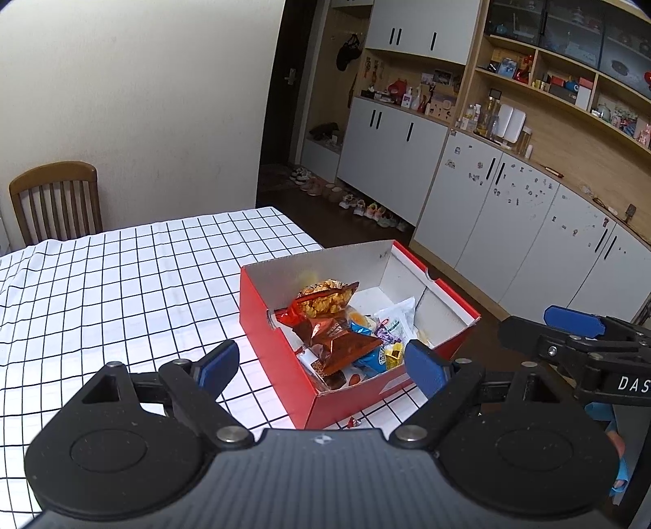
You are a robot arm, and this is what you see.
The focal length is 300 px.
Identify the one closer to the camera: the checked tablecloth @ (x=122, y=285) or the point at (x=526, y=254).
the checked tablecloth @ (x=122, y=285)
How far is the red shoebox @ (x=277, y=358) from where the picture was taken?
32.4cm
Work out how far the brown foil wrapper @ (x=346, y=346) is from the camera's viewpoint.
34.2cm
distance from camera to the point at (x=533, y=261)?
145.0cm
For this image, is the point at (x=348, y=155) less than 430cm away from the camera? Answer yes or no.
yes
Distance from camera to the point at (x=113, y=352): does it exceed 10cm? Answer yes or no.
yes
